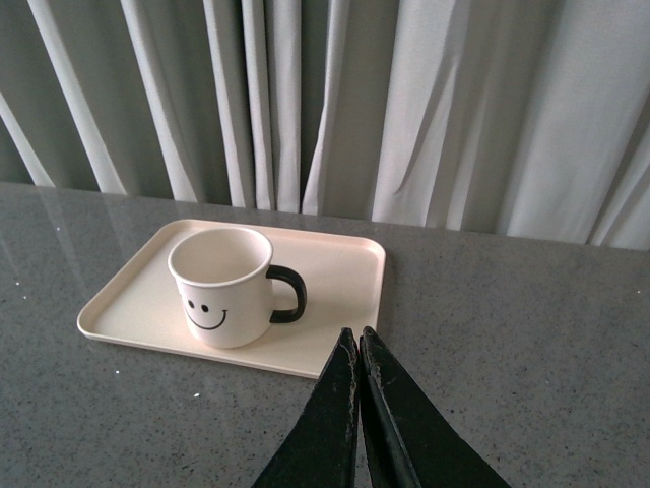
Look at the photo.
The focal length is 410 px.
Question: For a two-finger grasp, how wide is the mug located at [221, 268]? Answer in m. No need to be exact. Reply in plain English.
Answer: The breadth of the mug located at [221, 268] is about 0.10m.

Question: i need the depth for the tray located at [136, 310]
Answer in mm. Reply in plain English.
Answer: From the viewpoint of this photo, the tray located at [136, 310] is 437mm away.

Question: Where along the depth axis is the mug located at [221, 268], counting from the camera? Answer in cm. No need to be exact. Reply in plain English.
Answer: The mug located at [221, 268] appears at a camera distance of 43cm.

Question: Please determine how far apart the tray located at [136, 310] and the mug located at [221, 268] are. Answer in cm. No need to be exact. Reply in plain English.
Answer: Between the tray located at [136, 310] and the mug located at [221, 268], the distance is 10cm.

